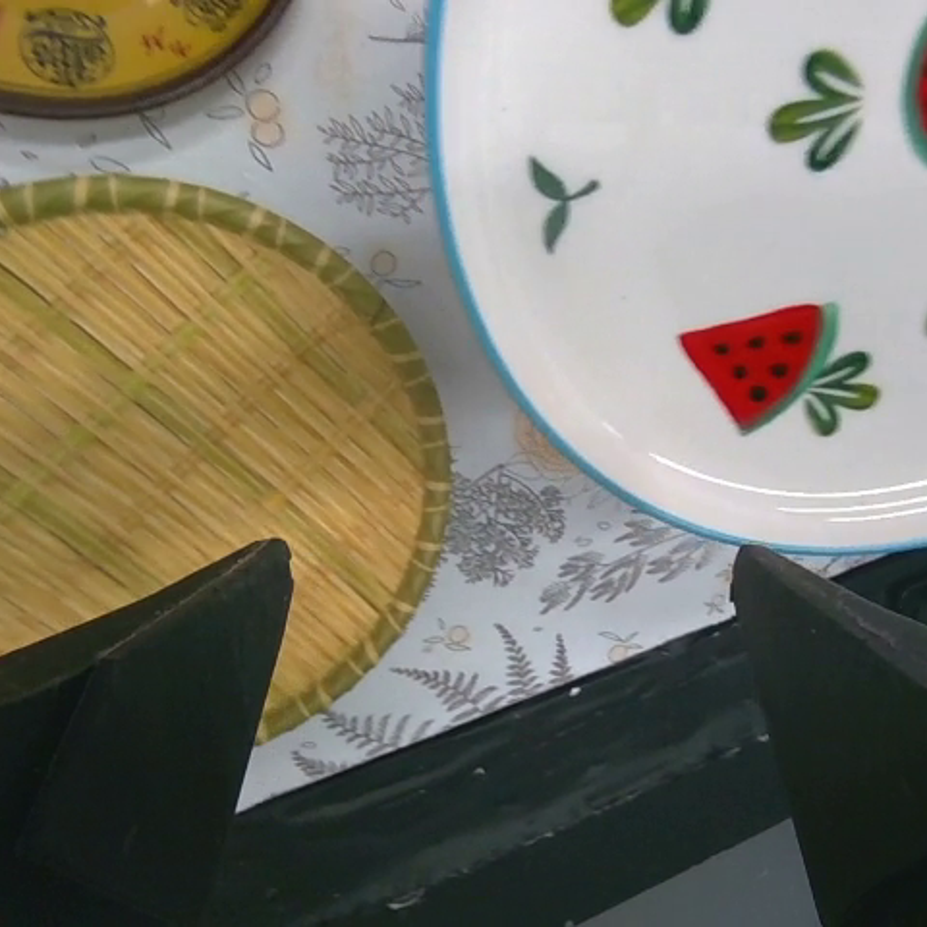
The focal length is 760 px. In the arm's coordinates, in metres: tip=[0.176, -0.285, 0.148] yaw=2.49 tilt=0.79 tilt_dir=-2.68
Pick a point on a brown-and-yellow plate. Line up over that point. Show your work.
Brown-and-yellow plate: pixel (62, 58)
Where the gripper would land: (379, 468)
Gap right in the image: about -0.082 m
Gap up in the image: about 0.117 m
Image right, in the arm's axes = (cos(yaw), sin(yaw)) = (cos(2.49), sin(2.49)) = (-0.795, 0.606)
Image up, in the arm's axes = (-sin(yaw), cos(yaw)) = (-0.606, -0.795)
Move = gap right * image right + gap up * image up = -0.082 * (-0.795, 0.606) + 0.117 * (-0.606, -0.795) = (-0.006, -0.143) m
New position = tip + move = (0.176, -0.285) + (-0.006, -0.143) = (0.170, -0.428) m
Distance to move = sqrt((-0.006)^2 + (-0.143)^2) = 0.143 m
Lined up to begin with (within 0.02 m)? 0.143 >= 0.02, so no
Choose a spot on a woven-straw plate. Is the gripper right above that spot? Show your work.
Woven-straw plate: pixel (167, 385)
Where the gripper would land: (379, 468)
Gap right in the image: about -0.062 m
Gap up in the image: about 0.028 m
Image right, in the arm's axes = (cos(yaw), sin(yaw)) = (cos(2.49), sin(2.49)) = (-0.795, 0.606)
Image up, in the arm's axes = (-sin(yaw), cos(yaw)) = (-0.606, -0.795)
Move = gap right * image right + gap up * image up = -0.062 * (-0.795, 0.606) + 0.028 * (-0.606, -0.795) = (0.032, -0.060) m
New position = tip + move = (0.176, -0.285) + (0.032, -0.060) = (0.208, -0.345) m
Distance to move = sqrt(0.032^2 + (-0.060)^2) = 0.068 m
Lined up (within 0.02 m)? 0.068 >= 0.02, so no
